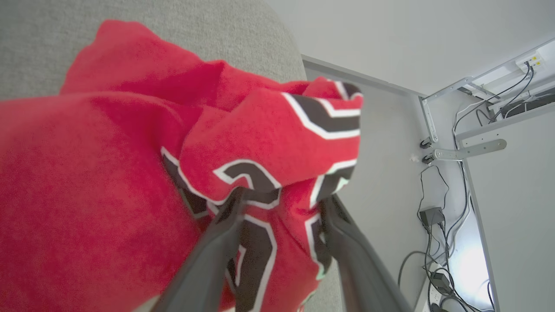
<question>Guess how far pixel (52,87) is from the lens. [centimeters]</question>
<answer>It's about 13.1 cm away.</answer>
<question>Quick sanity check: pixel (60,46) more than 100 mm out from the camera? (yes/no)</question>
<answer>Yes.</answer>
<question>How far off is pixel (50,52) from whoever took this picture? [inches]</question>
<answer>The depth is 5.4 in.</answer>
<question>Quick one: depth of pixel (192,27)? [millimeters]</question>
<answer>208 mm, roughly.</answer>
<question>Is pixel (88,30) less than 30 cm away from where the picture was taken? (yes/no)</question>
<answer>Yes.</answer>
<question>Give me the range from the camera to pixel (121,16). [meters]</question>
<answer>I'd say 0.173 m.</answer>
